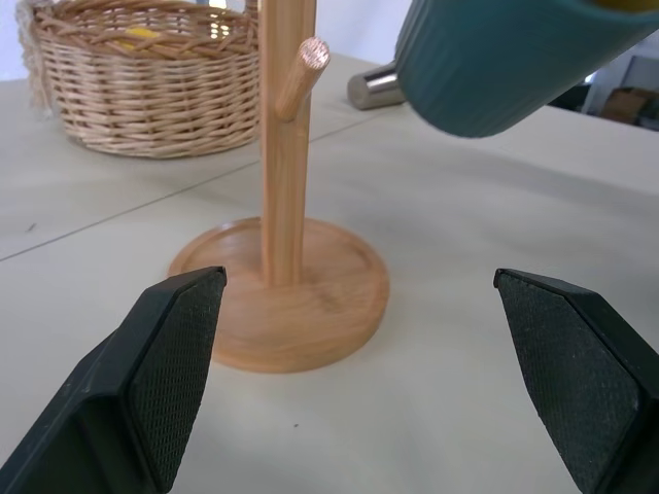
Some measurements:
Tell which is farther away: the point at (325, 248) or the point at (139, 43). Answer: The point at (139, 43)
Tell which is farther away: the point at (57, 53) or the point at (181, 426). Answer: The point at (57, 53)
Tell which is farther away: the point at (343, 248) or the point at (176, 291). Answer: The point at (343, 248)
How much distance separates the camera from the point at (375, 91) in millimeters? Answer: 528mm
what is distance between the point at (375, 91) and the point at (325, 248)
Measure in millimeters. Answer: 340mm
Straight-line distance, the point at (181, 426) to the point at (176, 291) in millimeters? Answer: 25mm
